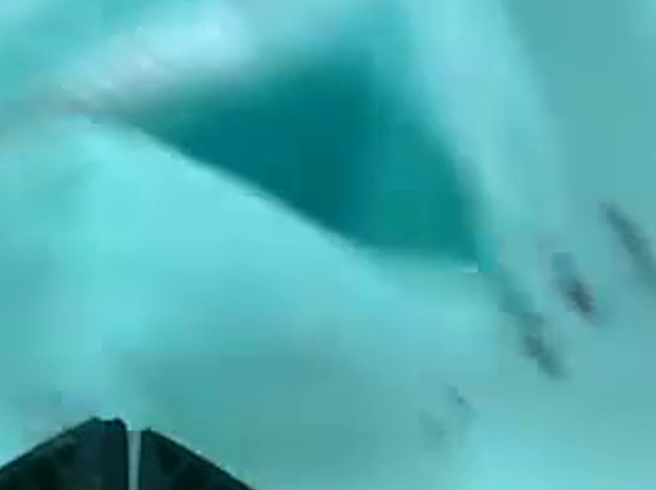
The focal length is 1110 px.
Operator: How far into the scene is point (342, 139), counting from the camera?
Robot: 143 millimetres
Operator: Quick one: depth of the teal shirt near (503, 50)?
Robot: 141 millimetres
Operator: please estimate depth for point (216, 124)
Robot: 141 millimetres
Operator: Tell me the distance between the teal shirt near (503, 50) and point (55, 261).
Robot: 66 millimetres
